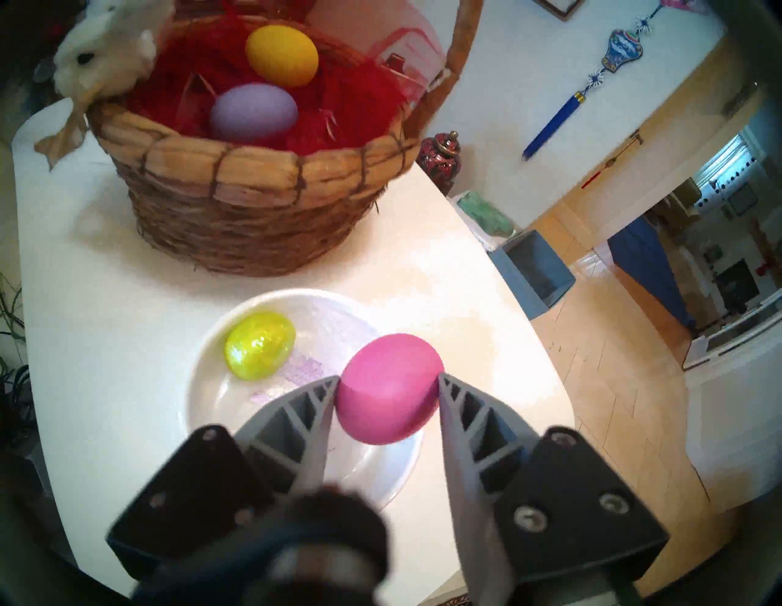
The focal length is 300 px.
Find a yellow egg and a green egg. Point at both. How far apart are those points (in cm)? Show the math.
Yellow egg: at (282, 55), depth ≈ 17.0 cm
Green egg: at (261, 344), depth ≈ 16.3 cm
Gap in the image plane ≈ 18.5 cm
Depth gap = 17.0 - 16.3 = 0.7 cm
Straight-line distance = √(gap in the image plane² + depth gap²) = √(18.5² + 0.7²) = 18.5 cm
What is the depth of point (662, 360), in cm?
213.4
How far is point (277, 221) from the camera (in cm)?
17.2
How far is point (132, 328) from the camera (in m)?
0.183
